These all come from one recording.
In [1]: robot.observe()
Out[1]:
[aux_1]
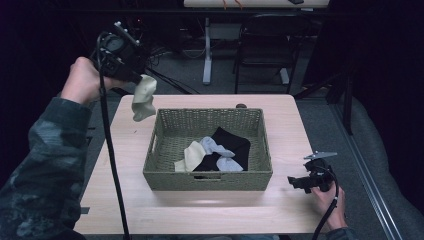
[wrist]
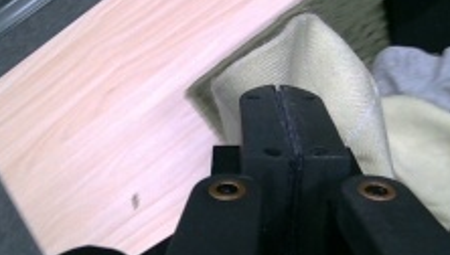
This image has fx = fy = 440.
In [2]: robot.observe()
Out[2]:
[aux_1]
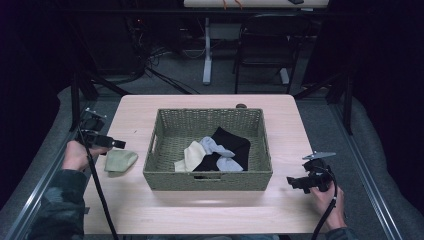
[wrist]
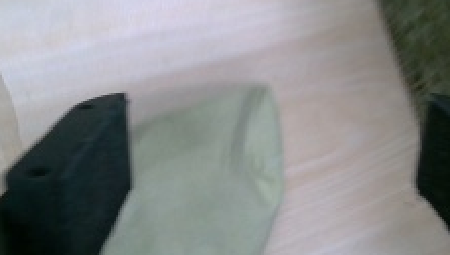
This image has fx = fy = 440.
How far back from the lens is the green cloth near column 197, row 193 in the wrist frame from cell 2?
approx. 206 mm
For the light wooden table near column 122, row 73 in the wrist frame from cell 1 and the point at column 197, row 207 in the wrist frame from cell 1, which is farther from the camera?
the light wooden table near column 122, row 73 in the wrist frame from cell 1
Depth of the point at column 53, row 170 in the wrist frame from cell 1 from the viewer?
approx. 487 mm
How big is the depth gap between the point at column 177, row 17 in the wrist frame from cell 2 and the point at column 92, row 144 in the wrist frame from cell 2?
approx. 134 mm
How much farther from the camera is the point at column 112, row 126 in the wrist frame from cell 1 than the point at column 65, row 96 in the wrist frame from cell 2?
284 mm
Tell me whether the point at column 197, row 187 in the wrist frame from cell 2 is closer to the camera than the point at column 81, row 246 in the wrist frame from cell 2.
no
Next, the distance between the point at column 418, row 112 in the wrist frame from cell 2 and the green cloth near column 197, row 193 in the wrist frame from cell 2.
approx. 121 mm
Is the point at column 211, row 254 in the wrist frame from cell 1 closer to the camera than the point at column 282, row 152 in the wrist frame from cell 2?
yes
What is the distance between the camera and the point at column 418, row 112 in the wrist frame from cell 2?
approx. 224 mm
